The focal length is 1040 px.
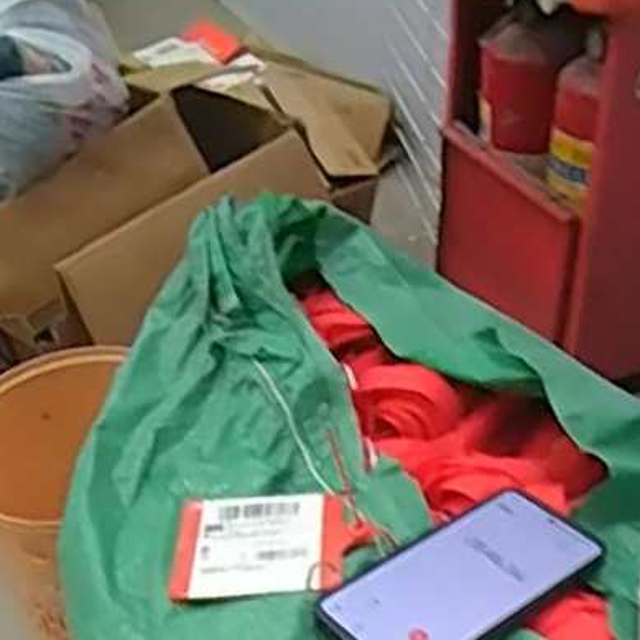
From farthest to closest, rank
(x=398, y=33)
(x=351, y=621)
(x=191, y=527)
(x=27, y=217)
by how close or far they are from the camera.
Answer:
(x=398, y=33) > (x=27, y=217) > (x=191, y=527) > (x=351, y=621)

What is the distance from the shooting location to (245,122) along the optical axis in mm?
1361

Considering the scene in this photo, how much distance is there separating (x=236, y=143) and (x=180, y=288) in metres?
0.59

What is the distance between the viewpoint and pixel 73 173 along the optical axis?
4.001 feet

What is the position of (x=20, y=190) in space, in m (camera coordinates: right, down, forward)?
(-0.343, -0.148, 1.197)

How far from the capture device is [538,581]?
0.58 metres

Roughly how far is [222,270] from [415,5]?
1065 mm

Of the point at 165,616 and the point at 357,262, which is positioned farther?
the point at 357,262

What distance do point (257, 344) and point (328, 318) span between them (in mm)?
80

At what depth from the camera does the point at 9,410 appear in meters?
1.04

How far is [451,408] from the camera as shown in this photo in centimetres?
71.2

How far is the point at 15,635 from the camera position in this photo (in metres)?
1.04

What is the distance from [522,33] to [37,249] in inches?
24.56

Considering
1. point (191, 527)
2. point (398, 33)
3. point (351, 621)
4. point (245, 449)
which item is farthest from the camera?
point (398, 33)

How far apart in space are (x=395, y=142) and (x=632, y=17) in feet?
2.54

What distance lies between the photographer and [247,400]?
28.27 inches

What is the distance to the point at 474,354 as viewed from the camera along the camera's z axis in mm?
733

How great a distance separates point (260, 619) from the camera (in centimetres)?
57.3

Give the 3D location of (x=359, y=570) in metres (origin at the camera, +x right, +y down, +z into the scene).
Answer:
(0.022, 0.142, 0.589)

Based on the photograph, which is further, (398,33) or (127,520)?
(398,33)

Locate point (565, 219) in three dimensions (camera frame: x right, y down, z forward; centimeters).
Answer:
(27.1, -11.0, 117.0)

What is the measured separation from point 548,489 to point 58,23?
861mm

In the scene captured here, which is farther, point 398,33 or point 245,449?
point 398,33
